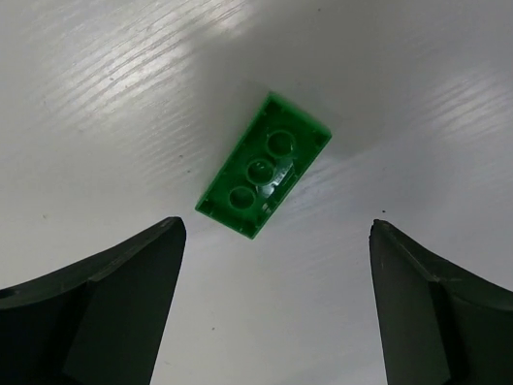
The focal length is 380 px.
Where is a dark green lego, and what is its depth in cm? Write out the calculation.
Pixel: (282, 141)
Edge pixels: (227, 226), (302, 112)
Size in pixels = sqrt((302 - 227)**2 + (226 - 112)**2) = 136 px
Actual size ~ 6.3 cm
Distance from the camera = focal length * actual size / size in pixels = 380 * 6.3 / 136 = 17.6 cm
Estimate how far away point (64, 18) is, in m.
0.15
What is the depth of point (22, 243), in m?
0.20
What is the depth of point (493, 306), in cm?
6.3
